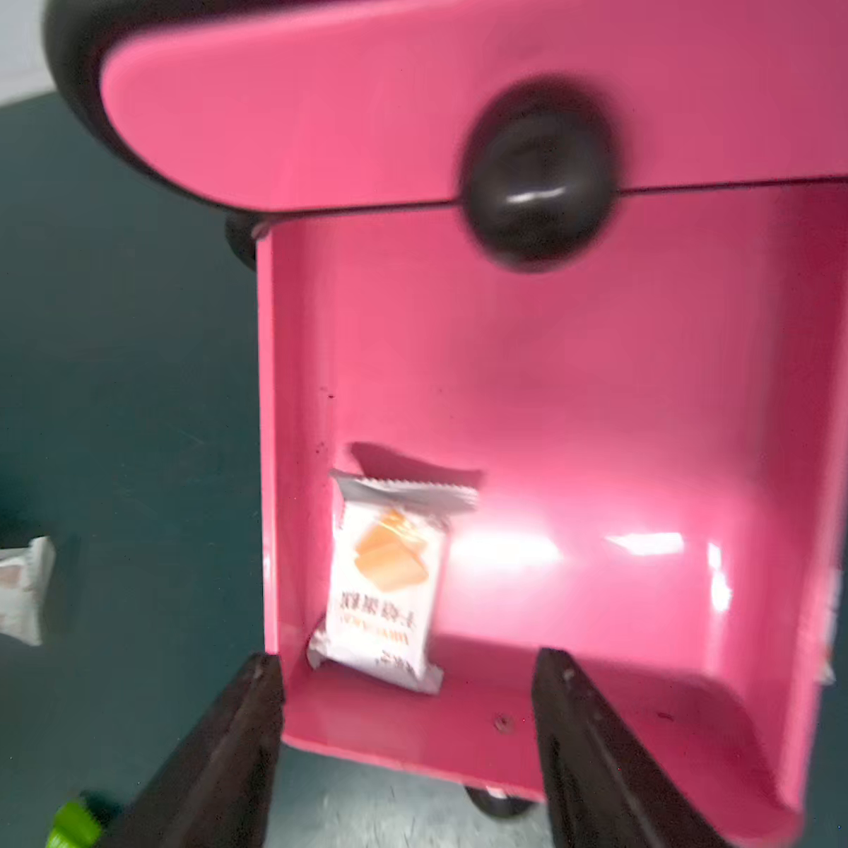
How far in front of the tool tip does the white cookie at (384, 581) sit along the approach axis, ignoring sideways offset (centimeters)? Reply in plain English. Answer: The fingertips would draw level with the white cookie at (384, 581) after a forward move of 7.3 centimeters.
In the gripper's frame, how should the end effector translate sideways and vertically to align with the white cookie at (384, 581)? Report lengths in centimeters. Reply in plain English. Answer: The sideways and vertical offset from the gripper's axis to the white cookie at (384, 581) is 0.4 centimeters to the left and 4.5 centimeters down.
